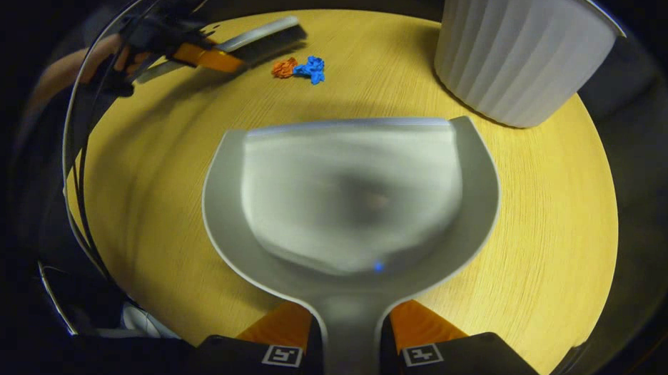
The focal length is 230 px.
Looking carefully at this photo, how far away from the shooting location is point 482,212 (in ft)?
0.41

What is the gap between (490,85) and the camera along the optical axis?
0.524 ft

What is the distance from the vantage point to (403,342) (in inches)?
2.94

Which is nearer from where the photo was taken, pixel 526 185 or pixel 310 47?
pixel 526 185

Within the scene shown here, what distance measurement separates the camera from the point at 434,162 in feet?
0.54

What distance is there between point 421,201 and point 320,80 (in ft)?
0.67

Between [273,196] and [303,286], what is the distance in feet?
0.27

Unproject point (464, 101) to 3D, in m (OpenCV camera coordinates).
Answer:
(0.142, -0.109, 0.205)

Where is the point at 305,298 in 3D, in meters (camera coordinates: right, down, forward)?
(-0.017, 0.072, 0.116)

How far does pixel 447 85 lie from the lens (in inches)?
8.48

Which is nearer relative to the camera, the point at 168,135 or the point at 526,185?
the point at 526,185

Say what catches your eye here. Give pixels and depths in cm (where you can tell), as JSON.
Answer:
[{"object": "counter", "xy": [555, 227]}, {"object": "paper scraps", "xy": [307, 70], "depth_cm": 24.2}, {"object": "dustpan", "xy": [348, 199], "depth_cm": 16.9}]

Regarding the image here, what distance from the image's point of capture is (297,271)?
0.15 metres

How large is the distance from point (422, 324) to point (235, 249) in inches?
4.80

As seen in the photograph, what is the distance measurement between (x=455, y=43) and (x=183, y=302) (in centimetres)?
40.5

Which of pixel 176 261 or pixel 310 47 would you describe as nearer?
pixel 176 261

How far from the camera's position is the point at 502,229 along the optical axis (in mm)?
154

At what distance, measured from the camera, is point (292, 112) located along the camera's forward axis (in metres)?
0.24
